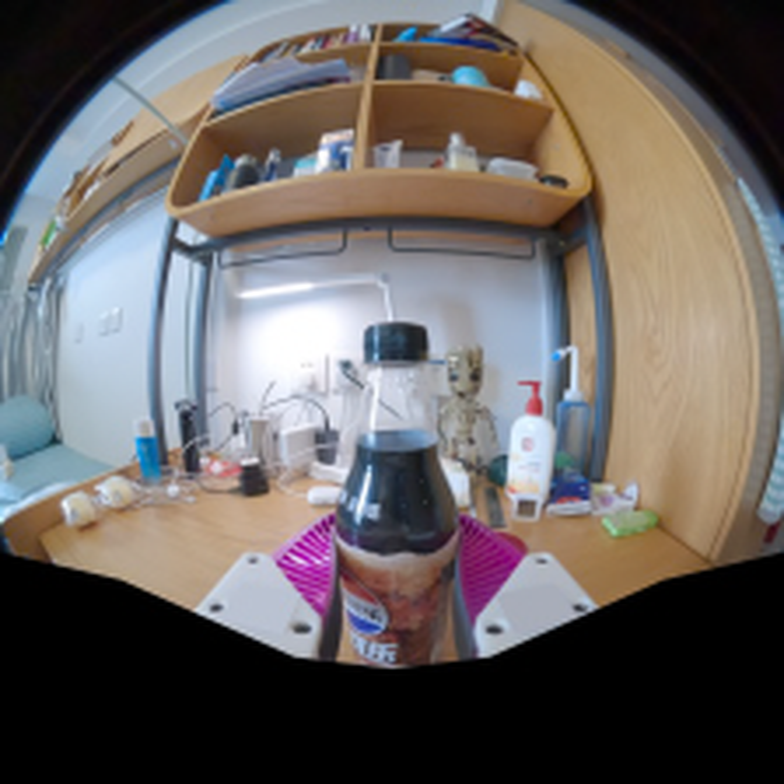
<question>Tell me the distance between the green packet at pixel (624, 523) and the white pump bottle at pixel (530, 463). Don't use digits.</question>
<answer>Nineteen centimetres.</answer>
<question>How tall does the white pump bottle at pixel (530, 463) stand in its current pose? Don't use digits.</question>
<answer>Fifteen centimetres.</answer>
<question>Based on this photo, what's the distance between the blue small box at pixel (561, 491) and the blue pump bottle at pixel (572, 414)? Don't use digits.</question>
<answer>Fourteen centimetres.</answer>
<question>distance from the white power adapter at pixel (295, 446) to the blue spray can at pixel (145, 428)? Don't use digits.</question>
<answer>Thirty-one centimetres.</answer>
